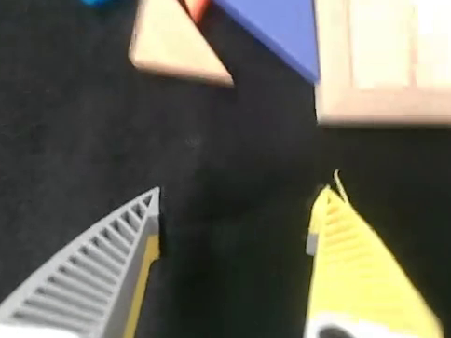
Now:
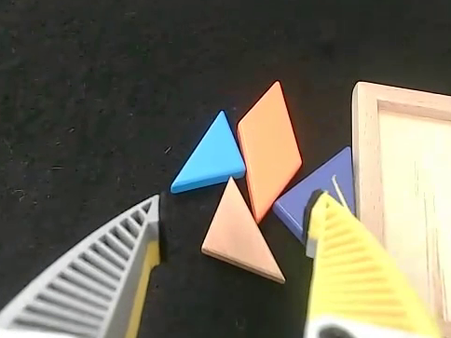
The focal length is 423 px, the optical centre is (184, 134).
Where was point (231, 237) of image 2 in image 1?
[166, 43]
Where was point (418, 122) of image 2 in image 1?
out of view
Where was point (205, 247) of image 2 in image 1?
[138, 60]
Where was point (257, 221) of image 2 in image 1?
[192, 16]
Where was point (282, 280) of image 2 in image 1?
[231, 82]
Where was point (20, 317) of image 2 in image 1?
on the gripper
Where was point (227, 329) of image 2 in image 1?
[177, 141]
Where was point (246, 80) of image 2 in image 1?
out of view
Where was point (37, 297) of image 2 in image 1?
on the gripper
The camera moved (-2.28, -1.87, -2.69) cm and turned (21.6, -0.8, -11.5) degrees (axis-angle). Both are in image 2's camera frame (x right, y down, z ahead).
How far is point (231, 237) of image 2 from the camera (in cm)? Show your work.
Same point in image 1: (166, 43)
Lens distortion: small
Without the rotation = (166, 43) rotated by (-21.6, 0.8, 11.5) degrees = (174, 202)
Shift in x = 174 - 231 = -57 px
Pixels from centre = 174 - 184 = -10 px
Depth = (focal length · move right - pixels from centre · move ahead) / shift = (423 · (-2.28) - (-10) · (-2.69)) / (-57) = (-964.44 - 26.9) / (-57) = -991.34 / (-57) = 17.4 cm
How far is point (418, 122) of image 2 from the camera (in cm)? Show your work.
Same point in image 1: out of view, so can't triangulate
Estimated depth ≈ 20.7 cm
